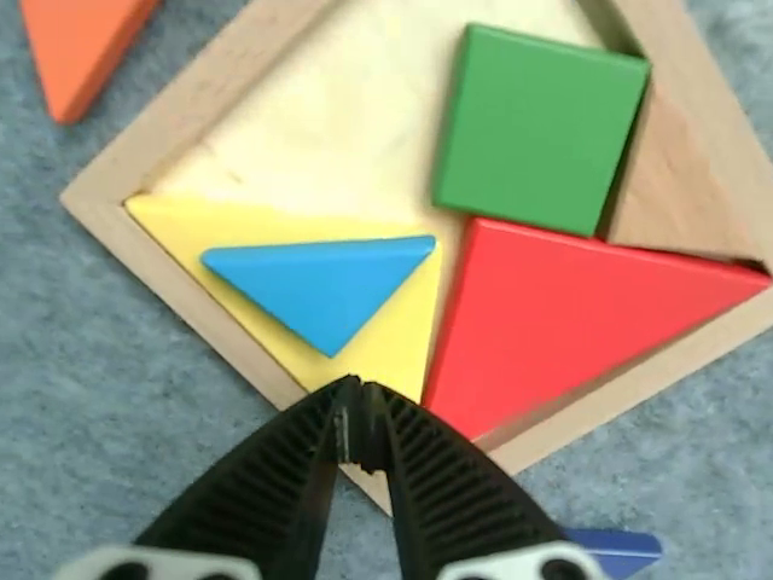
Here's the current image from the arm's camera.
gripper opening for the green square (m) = 0.04
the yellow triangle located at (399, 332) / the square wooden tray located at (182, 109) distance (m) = 0.06
